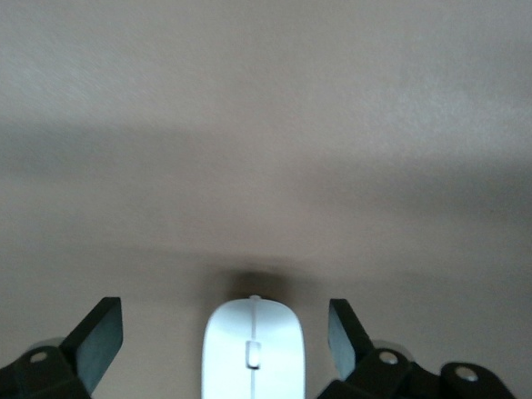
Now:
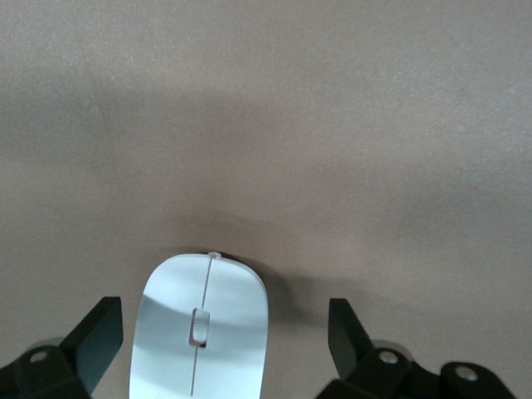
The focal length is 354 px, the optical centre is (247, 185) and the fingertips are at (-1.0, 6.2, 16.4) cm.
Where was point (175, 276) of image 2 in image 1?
[229, 318]
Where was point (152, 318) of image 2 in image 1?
[215, 352]
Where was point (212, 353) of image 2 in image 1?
[264, 373]
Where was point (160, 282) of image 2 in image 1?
[217, 324]
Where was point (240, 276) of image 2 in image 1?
[278, 312]
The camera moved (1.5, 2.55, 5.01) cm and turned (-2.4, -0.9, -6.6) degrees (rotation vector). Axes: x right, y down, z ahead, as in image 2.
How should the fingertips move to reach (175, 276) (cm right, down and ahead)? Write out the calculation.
Same point in image 1: (229, 318)
Lens distortion: small
With the camera's turn undone = (229, 318) rotated by (2.4, 0.9, 6.6) degrees = (221, 299)
Shift in x = 221 - 175 = 46 px
Pixels from centre = 221 - 247 = -26 px
Depth = (focal length * move right - pixels from centre * move ahead) / shift = (354 * 1.5 - (-26) * 5.01) / 46 = (531 - (-130.26)) / 46 = 661.26 / 46 = 14.4 cm
Right of the camera = (x - centre x) * depth / focal length = (175 - 247) * 14.4 / 354 = -2.9 cm
Down from the camera = (y - centre y) * depth / focal length = (276 - 185) * 14.4 / 354 = 3.7 cm
From the fingertips = (right, down, depth) - fingertips = (-2.9, 3.7, 14.4) - (-1.0, 6.2, 16.4) = (-1.9, -2.5, -2.0) cm
Would closing now pinch that exact spot? no
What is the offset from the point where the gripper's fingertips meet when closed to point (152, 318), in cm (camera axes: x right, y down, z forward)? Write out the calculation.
Same point in image 1: (215, 352)
Lens distortion: small
With the camera's turn undone = (215, 352) rotated by (2.4, 0.9, 6.6) degrees = (203, 330)
Shift in x = 203 - 152 = 51 px
Pixels from centre = 203 - 247 = -44 px
Depth = (focal length * move right - pixels from centre * move ahead) / shift = (354 * 1.5 - (-44) * 5.01) / 51 = (531 - (-220.44)) / 51 = 751.44 / 51 = 14.7 cm
Right of the camera = (x - centre x) * depth / focal length = (152 - 247) * 14.7 / 354 = -3.9 cm
Down from the camera = (y - centre y) * depth / focal length = (318 - 185) * 14.7 / 354 = 5.5 cm
From the fingertips = (right, down, depth) - fingertips = (-3.9, 5.5, 14.7) - (-1.0, 6.2, 16.4) = (-2.9, -0.7, -1.7) cm
Would closing now pinch that exact spot? maybe
